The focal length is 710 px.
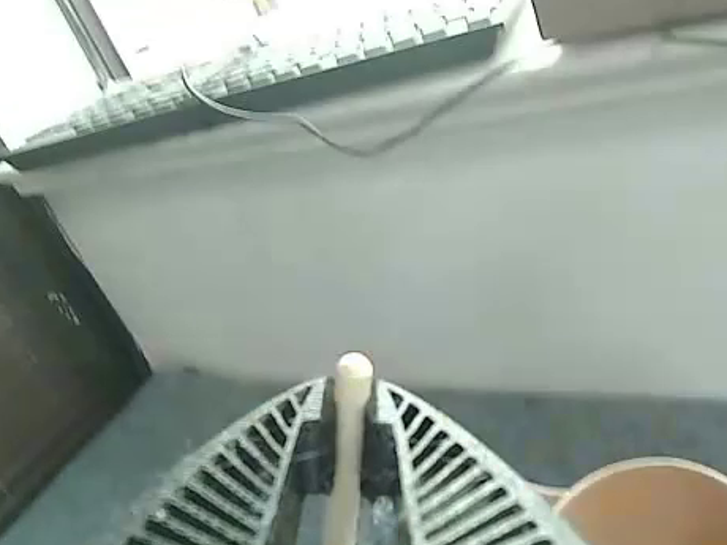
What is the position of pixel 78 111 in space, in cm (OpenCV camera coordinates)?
(-25.8, -14.6, 65.7)

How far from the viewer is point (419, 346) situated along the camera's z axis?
60.5 cm

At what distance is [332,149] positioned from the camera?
507 mm

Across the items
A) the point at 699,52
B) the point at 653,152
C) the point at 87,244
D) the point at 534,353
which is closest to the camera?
the point at 699,52

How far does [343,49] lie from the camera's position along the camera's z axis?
1.478 feet

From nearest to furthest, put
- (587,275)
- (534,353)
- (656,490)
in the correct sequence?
1. (656,490)
2. (587,275)
3. (534,353)

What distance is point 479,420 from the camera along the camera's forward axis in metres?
0.573

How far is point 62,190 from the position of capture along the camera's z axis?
0.684 m

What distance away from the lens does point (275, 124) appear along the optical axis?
473 mm

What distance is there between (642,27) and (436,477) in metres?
0.312

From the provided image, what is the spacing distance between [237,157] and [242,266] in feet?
0.472

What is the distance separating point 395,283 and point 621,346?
0.177 m

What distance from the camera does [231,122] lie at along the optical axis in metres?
0.494

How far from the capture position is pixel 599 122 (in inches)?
16.02

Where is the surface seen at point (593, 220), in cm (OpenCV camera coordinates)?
(14.8, -3.4, 45.2)

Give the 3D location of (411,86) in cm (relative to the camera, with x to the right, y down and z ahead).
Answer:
(2.9, -11.1, 42.2)

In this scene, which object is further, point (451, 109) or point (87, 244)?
point (87, 244)

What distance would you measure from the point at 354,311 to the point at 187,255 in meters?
0.171

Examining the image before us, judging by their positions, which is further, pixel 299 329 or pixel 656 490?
pixel 299 329

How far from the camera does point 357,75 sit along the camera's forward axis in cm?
43.3

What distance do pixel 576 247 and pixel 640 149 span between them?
0.086m

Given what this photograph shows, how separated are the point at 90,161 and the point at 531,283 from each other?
0.364 meters

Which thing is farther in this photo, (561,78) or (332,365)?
(332,365)
